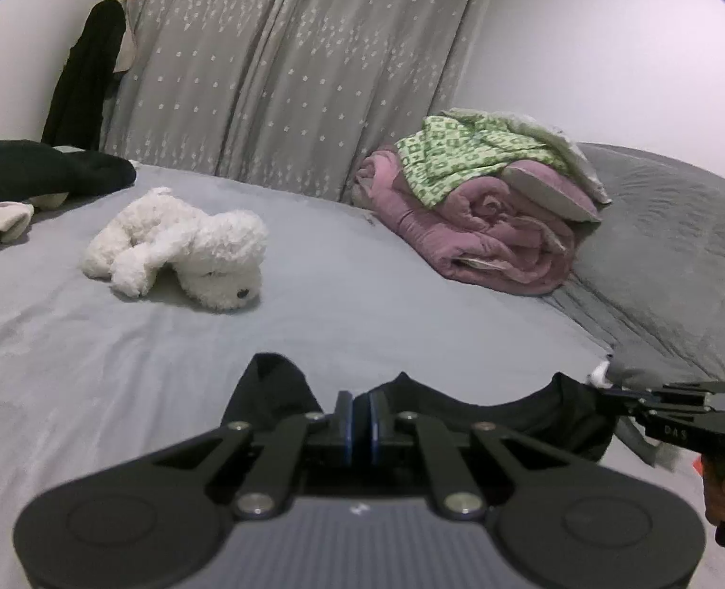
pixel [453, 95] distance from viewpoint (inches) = 87.4
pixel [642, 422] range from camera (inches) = 7.6
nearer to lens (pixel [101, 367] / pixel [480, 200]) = pixel [101, 367]
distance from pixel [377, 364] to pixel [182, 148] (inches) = 84.2
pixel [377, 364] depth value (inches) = 17.3
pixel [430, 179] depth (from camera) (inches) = 40.2
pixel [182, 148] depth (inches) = 75.4
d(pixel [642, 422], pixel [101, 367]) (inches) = 18.2
